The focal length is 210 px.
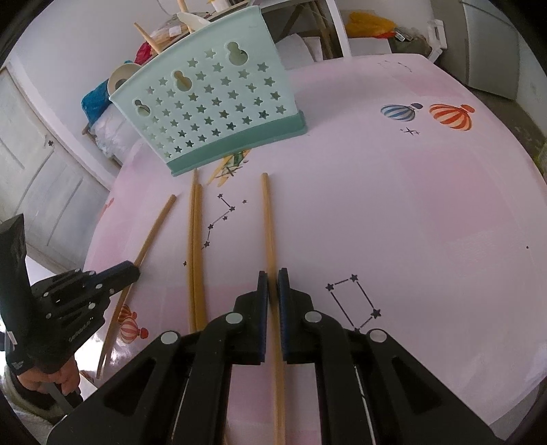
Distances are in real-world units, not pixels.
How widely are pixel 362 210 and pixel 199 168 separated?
195mm

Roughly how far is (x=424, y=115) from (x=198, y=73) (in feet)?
0.78

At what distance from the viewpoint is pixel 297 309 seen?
8.5cm

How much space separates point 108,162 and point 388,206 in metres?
1.70

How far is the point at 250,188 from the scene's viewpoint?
18.7cm

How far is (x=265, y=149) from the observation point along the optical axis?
0.21 meters

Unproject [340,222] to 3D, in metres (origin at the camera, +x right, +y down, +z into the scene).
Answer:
(0.048, -0.003, 0.137)

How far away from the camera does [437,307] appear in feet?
0.27

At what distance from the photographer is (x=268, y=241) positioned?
14.8cm

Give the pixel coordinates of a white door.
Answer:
(38, 177)

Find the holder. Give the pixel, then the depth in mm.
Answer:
[211, 109], 183 mm

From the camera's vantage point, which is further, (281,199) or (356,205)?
(281,199)

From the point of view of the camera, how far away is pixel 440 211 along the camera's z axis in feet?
0.36

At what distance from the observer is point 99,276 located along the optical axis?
0.14 meters

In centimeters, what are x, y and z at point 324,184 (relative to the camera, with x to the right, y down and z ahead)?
(4.2, -3.2, 16.0)

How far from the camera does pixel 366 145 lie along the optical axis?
6.56 inches

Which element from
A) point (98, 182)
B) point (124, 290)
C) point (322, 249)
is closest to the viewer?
point (322, 249)

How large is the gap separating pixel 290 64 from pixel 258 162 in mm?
1269

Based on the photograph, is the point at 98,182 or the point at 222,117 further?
the point at 98,182
